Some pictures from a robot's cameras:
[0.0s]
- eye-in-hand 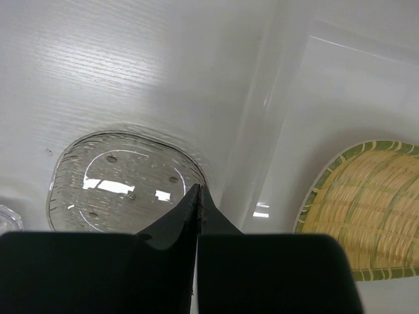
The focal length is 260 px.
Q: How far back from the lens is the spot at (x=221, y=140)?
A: 253 mm
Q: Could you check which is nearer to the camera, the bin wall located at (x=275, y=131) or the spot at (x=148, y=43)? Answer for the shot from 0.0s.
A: the spot at (x=148, y=43)
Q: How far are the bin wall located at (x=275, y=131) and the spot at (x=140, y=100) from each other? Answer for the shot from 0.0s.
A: 132 mm
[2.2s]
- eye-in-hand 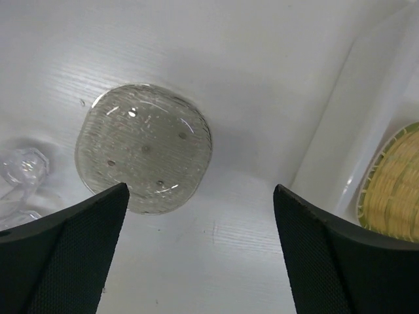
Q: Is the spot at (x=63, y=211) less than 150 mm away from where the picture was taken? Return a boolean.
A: true
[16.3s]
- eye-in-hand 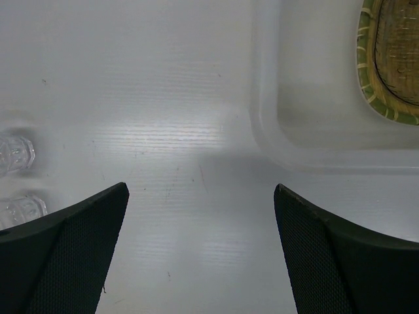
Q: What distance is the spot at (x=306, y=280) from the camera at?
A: 97 mm
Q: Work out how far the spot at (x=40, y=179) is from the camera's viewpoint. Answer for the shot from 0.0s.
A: 243 mm
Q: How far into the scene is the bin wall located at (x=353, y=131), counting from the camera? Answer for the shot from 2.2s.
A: 231 mm
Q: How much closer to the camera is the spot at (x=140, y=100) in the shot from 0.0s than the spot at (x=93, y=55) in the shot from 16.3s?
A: 75 mm
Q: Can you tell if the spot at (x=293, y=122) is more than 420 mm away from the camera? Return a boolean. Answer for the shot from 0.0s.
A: false
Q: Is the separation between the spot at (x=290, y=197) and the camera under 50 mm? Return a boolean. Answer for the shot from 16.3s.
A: false
